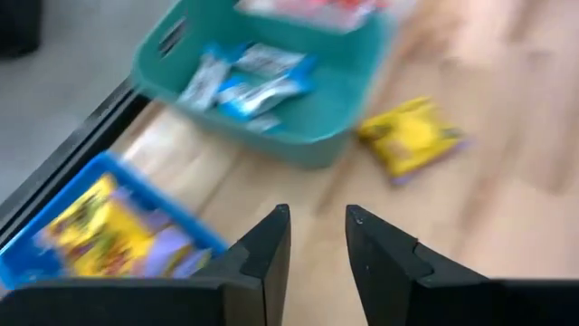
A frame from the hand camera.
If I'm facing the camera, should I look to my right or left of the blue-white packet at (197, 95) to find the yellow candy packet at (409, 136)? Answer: Left
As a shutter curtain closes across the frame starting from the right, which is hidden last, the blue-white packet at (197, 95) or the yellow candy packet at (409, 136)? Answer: The blue-white packet
